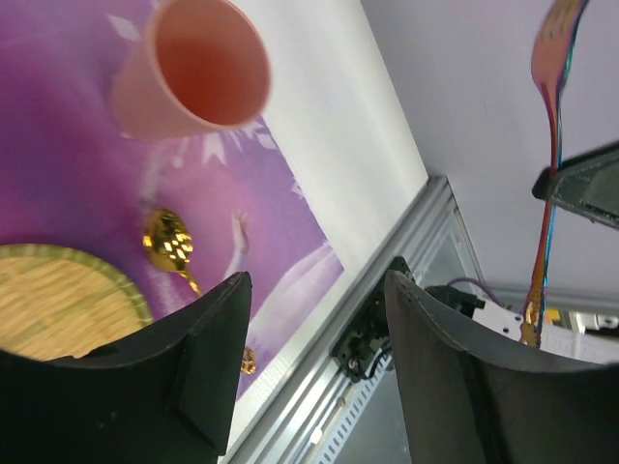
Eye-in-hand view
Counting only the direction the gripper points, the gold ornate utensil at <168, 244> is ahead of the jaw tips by twelve centimetres.
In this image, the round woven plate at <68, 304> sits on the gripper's left.
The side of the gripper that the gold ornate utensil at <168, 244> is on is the left.
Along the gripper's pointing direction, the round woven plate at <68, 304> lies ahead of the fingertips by six centimetres.
